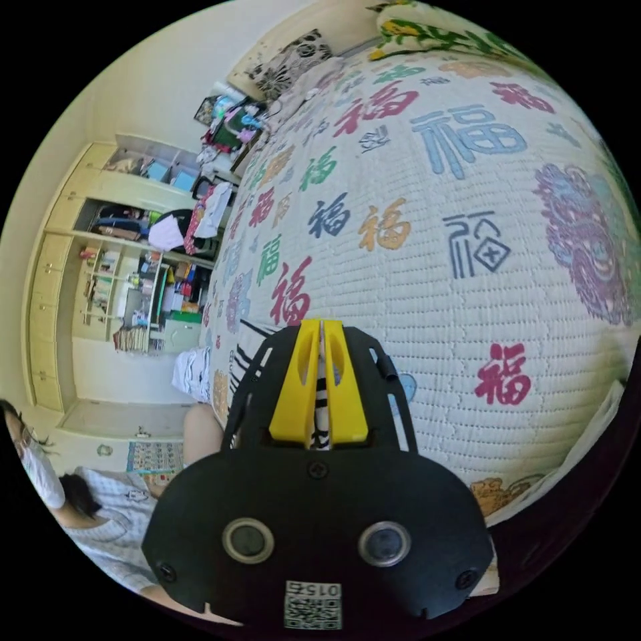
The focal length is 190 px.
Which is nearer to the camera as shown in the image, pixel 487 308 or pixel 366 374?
pixel 366 374

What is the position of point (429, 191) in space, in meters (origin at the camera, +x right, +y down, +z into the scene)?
(0.126, -0.158, 0.162)

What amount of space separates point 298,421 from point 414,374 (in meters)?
0.145

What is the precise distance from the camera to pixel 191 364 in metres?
0.703

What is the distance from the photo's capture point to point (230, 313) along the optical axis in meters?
0.567

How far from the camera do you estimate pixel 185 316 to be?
2.258 meters

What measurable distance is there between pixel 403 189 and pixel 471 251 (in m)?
0.120

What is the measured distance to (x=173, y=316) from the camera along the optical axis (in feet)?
6.928

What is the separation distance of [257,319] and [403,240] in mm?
338

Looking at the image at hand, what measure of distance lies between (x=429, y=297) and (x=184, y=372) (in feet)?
3.000

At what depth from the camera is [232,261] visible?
64.3 cm

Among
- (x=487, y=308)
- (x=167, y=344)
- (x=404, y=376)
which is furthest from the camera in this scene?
(x=167, y=344)

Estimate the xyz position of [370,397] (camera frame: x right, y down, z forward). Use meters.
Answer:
(0.020, 0.028, 0.071)

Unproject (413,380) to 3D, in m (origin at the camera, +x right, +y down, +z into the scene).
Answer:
(0.091, 0.053, 0.167)

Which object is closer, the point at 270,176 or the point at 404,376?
the point at 404,376

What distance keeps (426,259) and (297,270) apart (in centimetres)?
21.7

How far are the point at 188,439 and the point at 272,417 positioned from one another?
0.796 meters

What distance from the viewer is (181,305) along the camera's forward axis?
226.0cm

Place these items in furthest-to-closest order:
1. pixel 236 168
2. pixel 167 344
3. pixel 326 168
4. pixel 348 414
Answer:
pixel 167 344 > pixel 236 168 > pixel 326 168 > pixel 348 414

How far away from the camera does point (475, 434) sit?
11.5 cm

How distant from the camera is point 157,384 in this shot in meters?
2.091

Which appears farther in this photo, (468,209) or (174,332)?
(174,332)

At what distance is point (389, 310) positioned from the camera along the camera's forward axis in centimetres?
19.5
